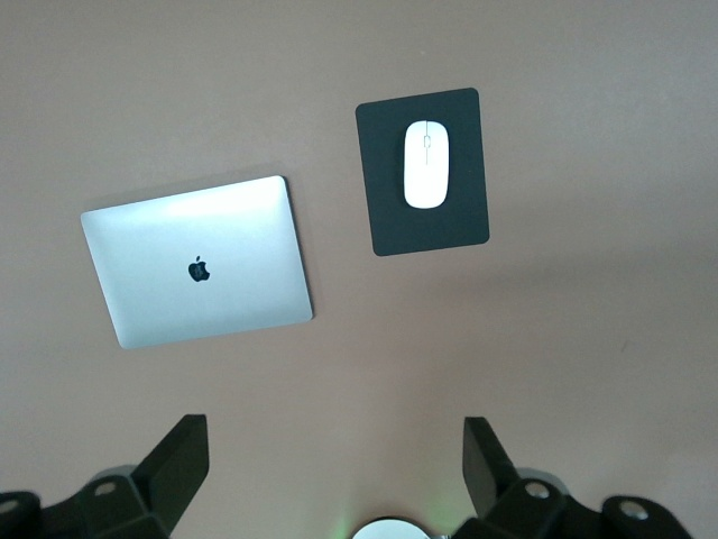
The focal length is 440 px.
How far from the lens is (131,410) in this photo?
0.697 m

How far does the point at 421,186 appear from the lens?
1.893 ft

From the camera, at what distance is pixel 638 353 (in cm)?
64.2

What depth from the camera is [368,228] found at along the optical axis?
0.619m

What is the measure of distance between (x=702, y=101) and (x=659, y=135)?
64 millimetres

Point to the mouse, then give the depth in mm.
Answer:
[426, 165], 567 mm

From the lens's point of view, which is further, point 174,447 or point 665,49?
point 665,49

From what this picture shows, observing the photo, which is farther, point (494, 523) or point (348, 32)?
point (348, 32)

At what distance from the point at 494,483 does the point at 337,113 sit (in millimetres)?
548

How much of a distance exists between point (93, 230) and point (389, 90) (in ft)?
1.538

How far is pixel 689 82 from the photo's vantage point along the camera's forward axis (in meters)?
0.560

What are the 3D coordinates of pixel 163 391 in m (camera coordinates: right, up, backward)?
(-0.317, -0.186, -0.688)

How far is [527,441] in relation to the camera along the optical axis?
26.86 inches

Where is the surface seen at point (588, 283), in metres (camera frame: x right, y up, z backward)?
(0.325, -0.013, -0.623)

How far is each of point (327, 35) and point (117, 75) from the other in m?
0.292

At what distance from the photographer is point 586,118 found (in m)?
0.575

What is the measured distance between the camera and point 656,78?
1.840 feet

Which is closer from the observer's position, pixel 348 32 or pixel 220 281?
pixel 348 32
